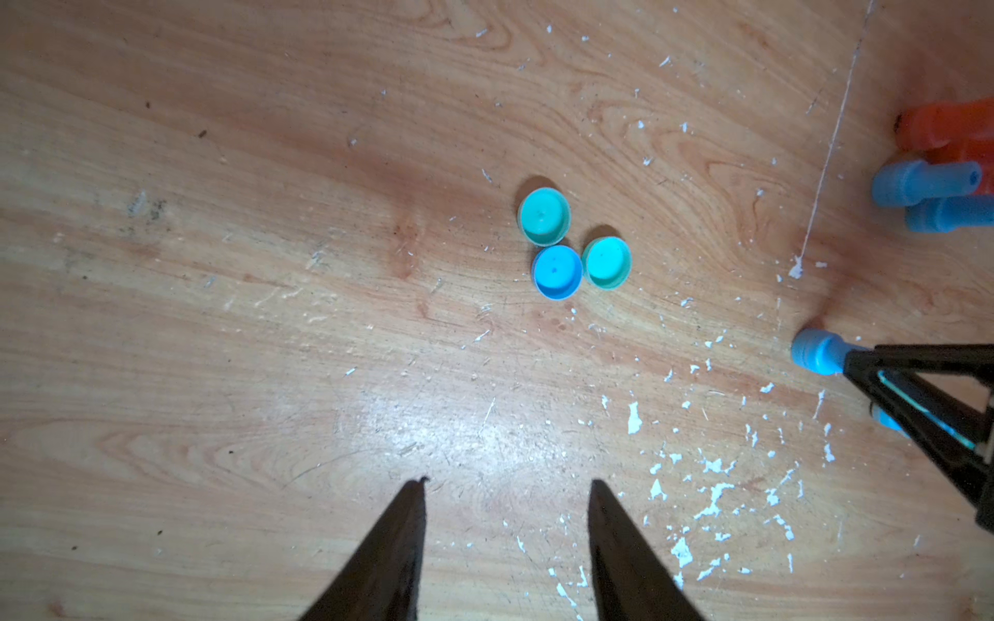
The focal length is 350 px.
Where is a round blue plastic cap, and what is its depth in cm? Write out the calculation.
Position in the image: (557, 270)
Opposite edges: (531, 272), (582, 272)
Apparent size = 582 - 531 = 51 px
Real size ≈ 2.7 cm
Distance = focal length × real size / apparent size = 350 × 2.7 / 51 = 18.5 cm
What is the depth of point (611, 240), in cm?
18.5
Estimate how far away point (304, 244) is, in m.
0.157
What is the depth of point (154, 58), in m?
0.133
